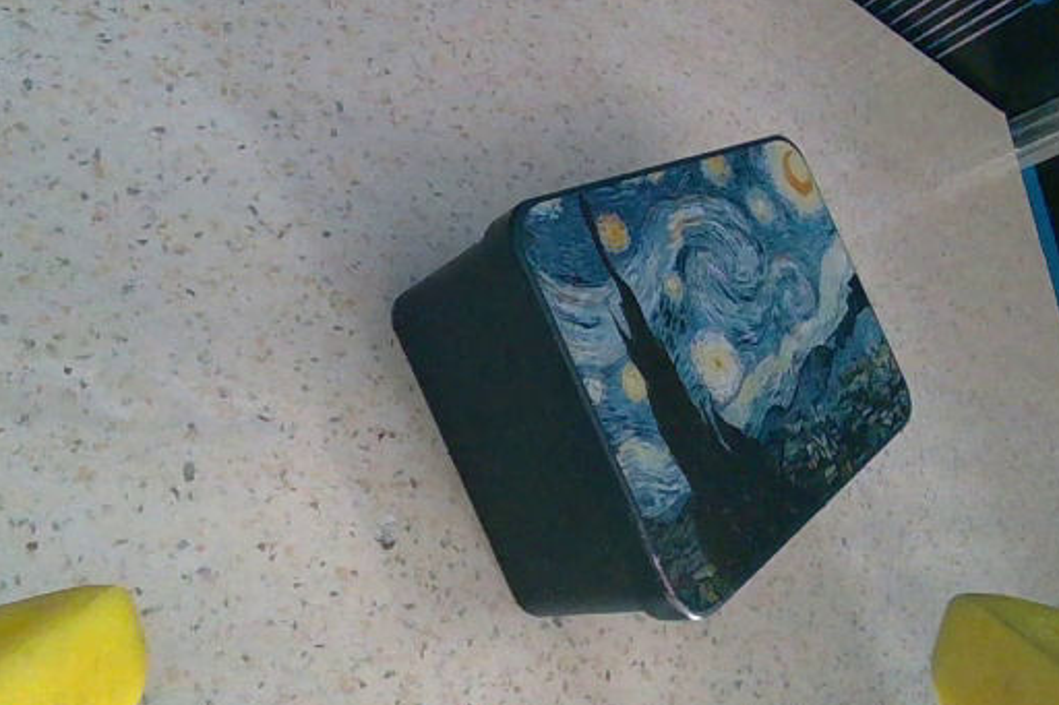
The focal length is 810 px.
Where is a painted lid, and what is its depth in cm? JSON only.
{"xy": [702, 292], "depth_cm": 26.6}
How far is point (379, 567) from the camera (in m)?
0.25
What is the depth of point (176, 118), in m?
0.25
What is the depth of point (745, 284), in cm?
28.2
